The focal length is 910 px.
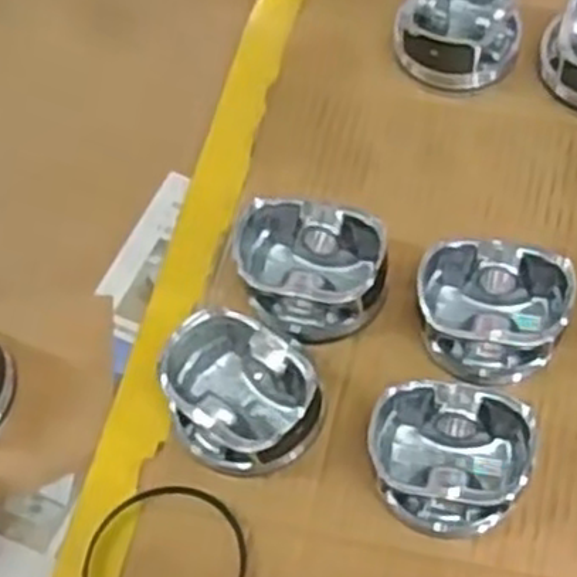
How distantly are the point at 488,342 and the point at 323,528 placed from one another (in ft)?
0.453

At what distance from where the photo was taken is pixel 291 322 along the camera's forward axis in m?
0.539

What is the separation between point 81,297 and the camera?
613mm

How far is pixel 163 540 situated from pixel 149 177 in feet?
0.865

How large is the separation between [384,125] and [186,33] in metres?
0.166

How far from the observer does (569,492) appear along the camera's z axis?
48.0cm

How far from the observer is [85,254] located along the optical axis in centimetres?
64.0

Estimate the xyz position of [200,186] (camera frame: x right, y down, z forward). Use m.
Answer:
(-0.054, -0.064, 0.614)

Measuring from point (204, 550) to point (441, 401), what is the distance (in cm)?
15.2

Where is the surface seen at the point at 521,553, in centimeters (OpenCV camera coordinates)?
(12.5, 14.3, 46.9)

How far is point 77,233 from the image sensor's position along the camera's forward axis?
651 mm

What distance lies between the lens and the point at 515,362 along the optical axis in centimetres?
50.8

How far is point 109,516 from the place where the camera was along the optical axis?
512 millimetres

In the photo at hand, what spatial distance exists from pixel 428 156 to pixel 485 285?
11.7 cm

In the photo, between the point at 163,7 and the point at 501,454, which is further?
the point at 163,7

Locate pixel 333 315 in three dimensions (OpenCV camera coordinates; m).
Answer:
(0.028, 0.017, 0.539)

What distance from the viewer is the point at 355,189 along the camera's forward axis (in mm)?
599

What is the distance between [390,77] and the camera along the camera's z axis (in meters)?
0.635

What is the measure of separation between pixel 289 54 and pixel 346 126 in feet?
0.237
